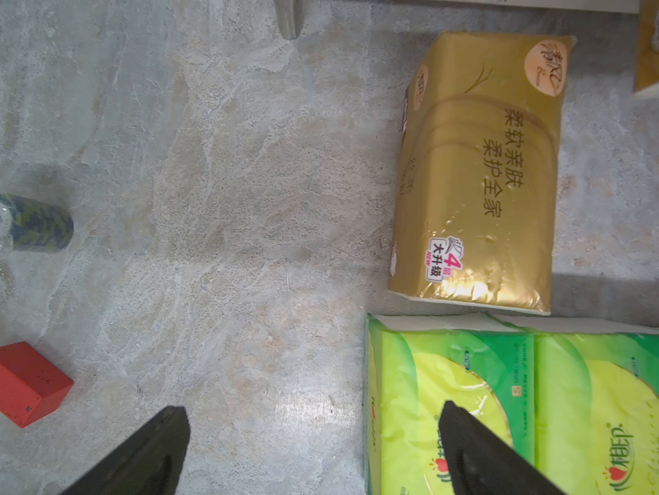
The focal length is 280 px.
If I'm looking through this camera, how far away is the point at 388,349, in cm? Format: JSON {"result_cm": 17.0}
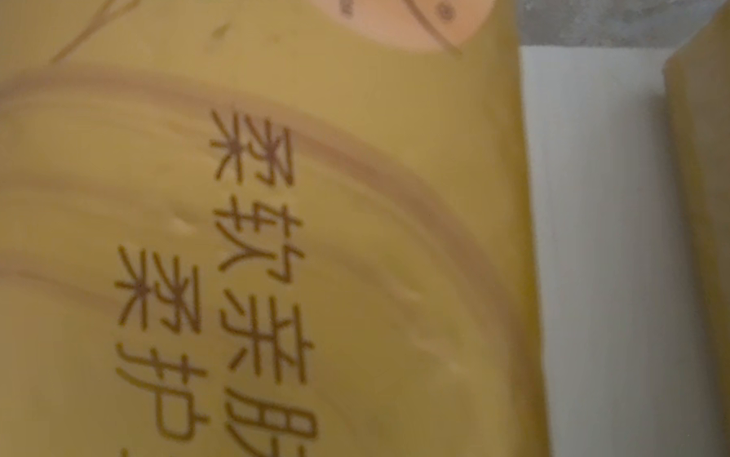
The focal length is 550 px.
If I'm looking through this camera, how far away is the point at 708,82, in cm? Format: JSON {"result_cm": 15.6}
